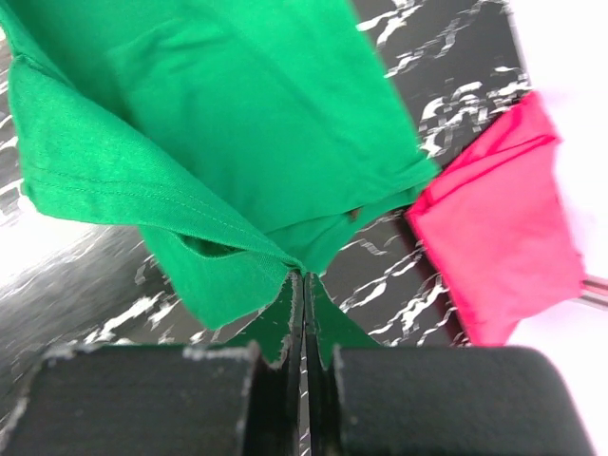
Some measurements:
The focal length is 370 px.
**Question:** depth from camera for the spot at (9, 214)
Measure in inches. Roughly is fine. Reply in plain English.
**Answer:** From where the picture was taken, the spot at (9, 214) is about 10 in away.

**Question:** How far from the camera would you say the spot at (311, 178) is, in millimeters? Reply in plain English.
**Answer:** The spot at (311, 178) sits 331 mm from the camera.

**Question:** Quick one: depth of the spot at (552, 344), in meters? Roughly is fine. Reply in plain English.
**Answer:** The estimated depth of the spot at (552, 344) from the camera is 0.46 m.

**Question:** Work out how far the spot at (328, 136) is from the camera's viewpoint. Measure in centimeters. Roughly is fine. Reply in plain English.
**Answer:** The spot at (328, 136) sits 33 cm from the camera.

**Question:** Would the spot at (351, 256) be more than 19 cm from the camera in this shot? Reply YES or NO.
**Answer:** YES.

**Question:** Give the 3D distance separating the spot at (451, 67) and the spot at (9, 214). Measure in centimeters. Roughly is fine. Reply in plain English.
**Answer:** A straight line from the spot at (451, 67) to the spot at (9, 214) would be 40 cm long.

